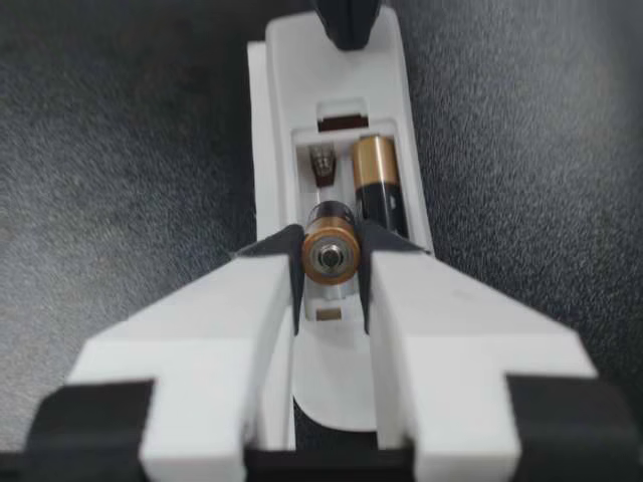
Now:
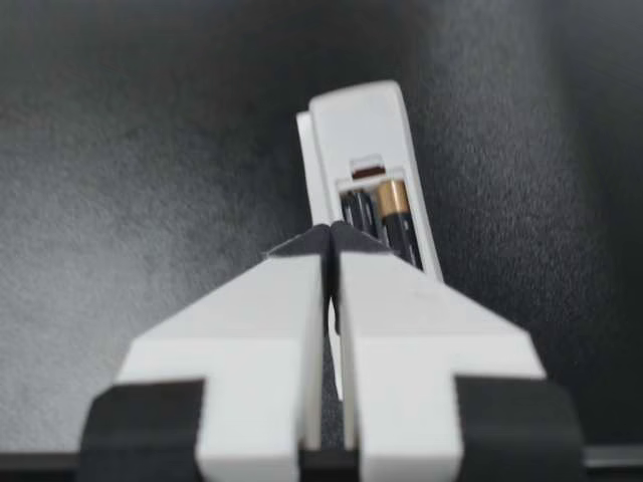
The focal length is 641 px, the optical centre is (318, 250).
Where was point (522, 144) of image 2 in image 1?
[561, 107]
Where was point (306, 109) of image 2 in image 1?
[262, 39]
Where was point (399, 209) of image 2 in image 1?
[383, 177]
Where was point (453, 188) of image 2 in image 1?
[460, 159]
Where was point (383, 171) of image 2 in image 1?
[365, 122]
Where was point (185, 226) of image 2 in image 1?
[68, 181]
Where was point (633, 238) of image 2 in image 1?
out of view
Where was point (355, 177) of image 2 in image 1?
[322, 128]
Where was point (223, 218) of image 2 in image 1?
[125, 174]
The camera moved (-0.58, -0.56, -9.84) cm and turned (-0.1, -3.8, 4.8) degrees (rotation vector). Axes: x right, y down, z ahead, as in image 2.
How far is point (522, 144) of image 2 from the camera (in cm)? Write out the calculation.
In image 1: (561, 107)
Lens distortion: small
With the camera's turn undone = (561, 107) rotated by (0.1, 3.8, -4.8) degrees = (598, 80)
Disparity in x = 598 - 522 = 76 px
Pixels from centre = 598 - 318 = 280 px
Depth = (focal length * move right - pixels from centre * move ahead) / disparity = (641 * (-0.58) - 280 * (-9.84)) / 76 = (-371.78 - (-2755.2)) / 76 = 2383.42 / 76 = 31.4 cm
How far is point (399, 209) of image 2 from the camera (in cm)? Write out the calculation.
In image 1: (383, 177)
Lens distortion: small
With the camera's turn undone = (383, 177) rotated by (0.1, 3.8, -4.8) degrees = (420, 168)
Disparity in y = 168 - 209 = -41 px
Pixels from centre = 168 - 250 = -82 px
Depth = (focal length * move down - pixels from centre * move ahead) / disparity = (641 * (-0.56) - (-82) * (-9.84)) / (-41) = (-358.96 - 806.88) / (-41) = -1165.84 / (-41) = 28.4 cm
